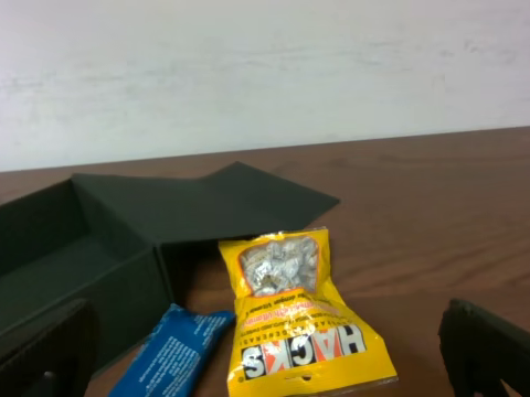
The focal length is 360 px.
The horizontal and vertical correction to target the yellow packet at 308,351 is 3.0 cm right and 13.0 cm down.
Depth aside, aligning with the blue packet at 169,363 needs a move of 6.4 cm left and 12.8 cm down.
The estimated depth of the yellow packet at 308,351 from the camera is 24.8 cm.
Along the gripper's pointing direction, the blue packet at 169,363 lies ahead of the fingertips by 9.7 cm.
